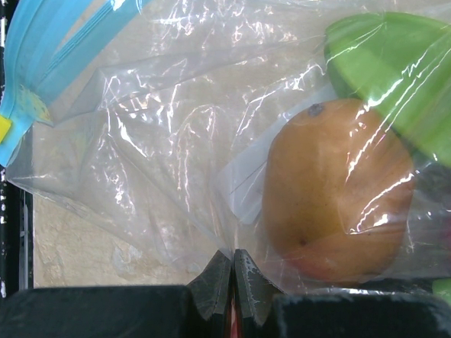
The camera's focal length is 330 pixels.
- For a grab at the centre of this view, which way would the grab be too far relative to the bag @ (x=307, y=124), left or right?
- left
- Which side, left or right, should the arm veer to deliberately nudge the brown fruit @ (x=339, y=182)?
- right
